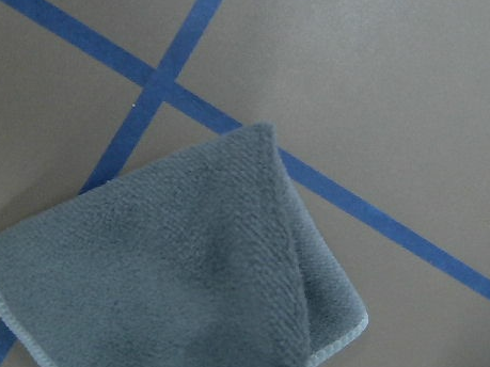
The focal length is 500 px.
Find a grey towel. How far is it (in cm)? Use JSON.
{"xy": [175, 285], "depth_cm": 20.5}
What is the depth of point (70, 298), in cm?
20.3
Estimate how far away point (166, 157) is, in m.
0.214
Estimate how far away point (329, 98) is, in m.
0.250
